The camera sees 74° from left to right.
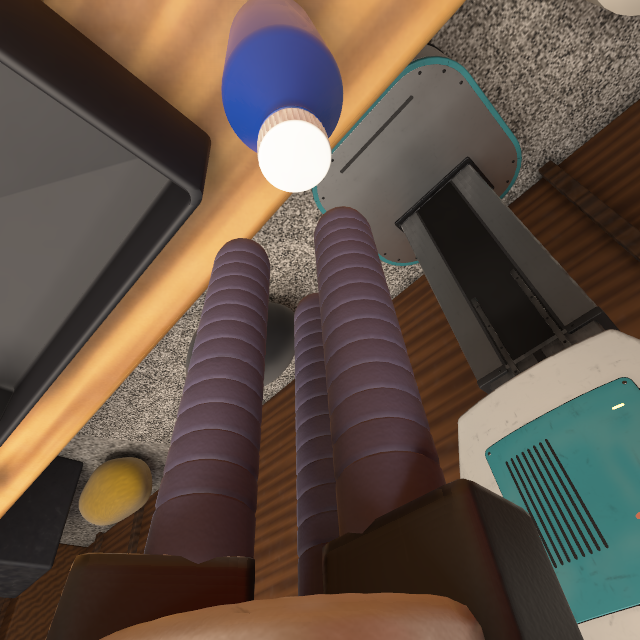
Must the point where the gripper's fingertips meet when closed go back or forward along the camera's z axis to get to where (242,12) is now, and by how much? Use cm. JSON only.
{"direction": "forward", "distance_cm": 15.3}

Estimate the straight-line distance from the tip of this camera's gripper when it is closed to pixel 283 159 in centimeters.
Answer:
6.6

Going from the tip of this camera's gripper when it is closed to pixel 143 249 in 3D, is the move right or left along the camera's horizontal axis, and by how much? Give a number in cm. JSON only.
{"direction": "left", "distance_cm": 13.9}

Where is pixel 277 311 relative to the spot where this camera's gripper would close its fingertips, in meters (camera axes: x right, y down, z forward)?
(-0.149, -0.011, 1.409)

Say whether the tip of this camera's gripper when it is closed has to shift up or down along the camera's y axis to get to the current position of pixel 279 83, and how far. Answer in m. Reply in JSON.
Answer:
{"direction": "up", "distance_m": 0.093}

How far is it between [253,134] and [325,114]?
0.038m

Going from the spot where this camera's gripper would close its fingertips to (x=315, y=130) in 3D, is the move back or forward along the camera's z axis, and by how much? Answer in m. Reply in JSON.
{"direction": "forward", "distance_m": 0.036}

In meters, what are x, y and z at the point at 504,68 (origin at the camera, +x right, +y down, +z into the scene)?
(0.544, -0.741, 1.250)

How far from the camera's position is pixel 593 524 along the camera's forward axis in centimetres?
42.6

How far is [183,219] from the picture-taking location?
1.032 ft

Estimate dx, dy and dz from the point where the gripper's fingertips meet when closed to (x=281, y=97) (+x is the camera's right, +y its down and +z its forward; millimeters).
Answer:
(-12, -84, 59)

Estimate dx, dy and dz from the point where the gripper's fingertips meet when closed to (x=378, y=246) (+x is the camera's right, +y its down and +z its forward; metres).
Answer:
(0.188, -0.208, 1.174)

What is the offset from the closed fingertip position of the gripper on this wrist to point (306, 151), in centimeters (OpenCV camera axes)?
(0.1, -5.2, 4.1)

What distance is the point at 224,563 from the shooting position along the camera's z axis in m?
0.060

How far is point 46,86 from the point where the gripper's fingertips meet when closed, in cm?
22.0

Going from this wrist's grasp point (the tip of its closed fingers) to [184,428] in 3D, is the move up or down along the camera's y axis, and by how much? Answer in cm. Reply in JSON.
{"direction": "down", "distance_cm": 3.9}

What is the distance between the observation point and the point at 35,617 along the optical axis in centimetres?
272.5

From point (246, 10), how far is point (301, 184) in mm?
181

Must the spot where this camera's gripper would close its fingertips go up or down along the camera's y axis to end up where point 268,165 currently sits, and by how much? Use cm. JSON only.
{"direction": "up", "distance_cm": 4.7}

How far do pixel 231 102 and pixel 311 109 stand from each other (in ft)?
0.171
